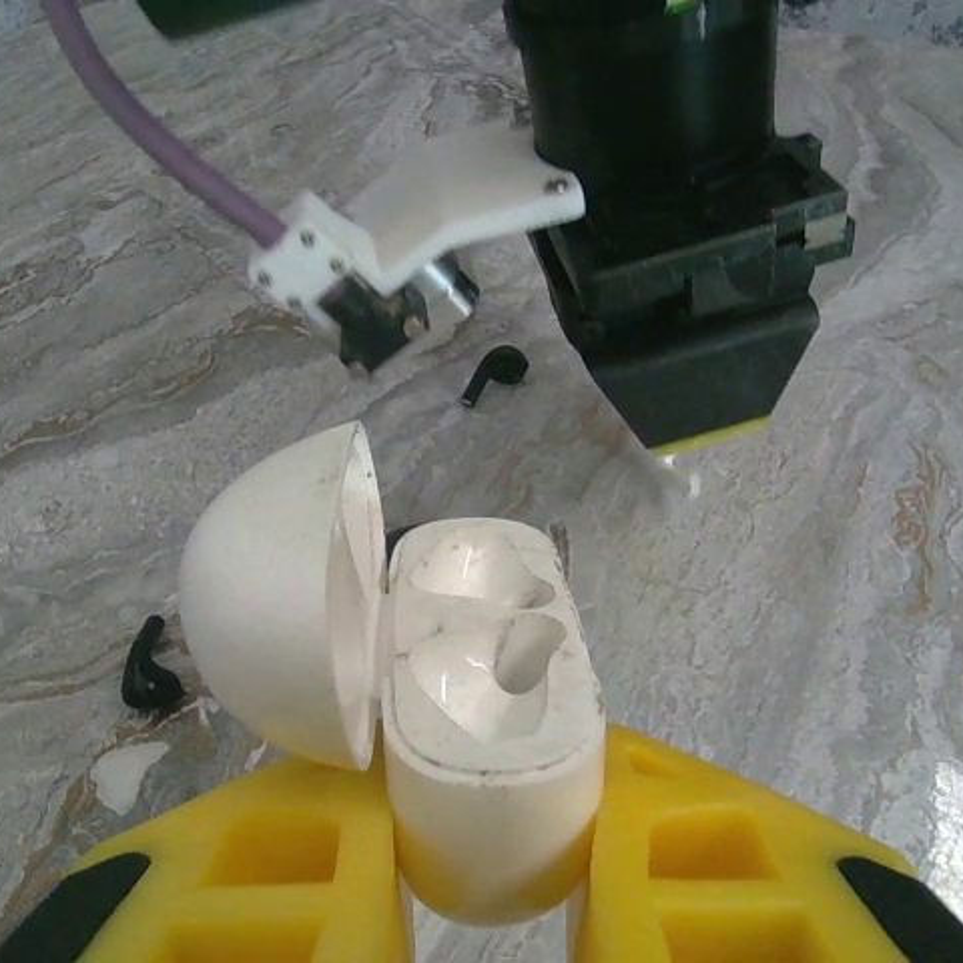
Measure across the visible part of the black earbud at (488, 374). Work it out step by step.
True size ≈ 2.7 cm
Edge pixels: (465, 386), (525, 356)
Size in the image = √((525 - 465)² + (386 - 356)²) = 67 px
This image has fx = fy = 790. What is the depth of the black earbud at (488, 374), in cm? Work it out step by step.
Depth = focal length × true size / size in the image = 790 × 2.7 / 67 = 31.8 cm
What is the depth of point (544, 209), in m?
0.177
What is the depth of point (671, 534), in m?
0.270
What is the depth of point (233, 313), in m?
0.353
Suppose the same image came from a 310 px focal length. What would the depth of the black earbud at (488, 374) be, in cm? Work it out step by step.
Depth = focal length × true size / size in the image = 310 × 2.7 / 67 = 12.5 cm
